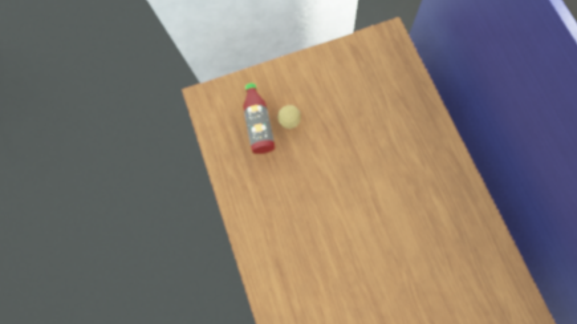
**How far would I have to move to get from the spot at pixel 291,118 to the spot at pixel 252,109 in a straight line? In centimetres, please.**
11

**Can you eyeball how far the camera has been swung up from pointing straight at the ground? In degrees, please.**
17

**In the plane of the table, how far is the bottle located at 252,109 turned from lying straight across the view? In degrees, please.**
78

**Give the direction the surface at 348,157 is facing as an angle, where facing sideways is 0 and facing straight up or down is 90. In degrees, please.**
90

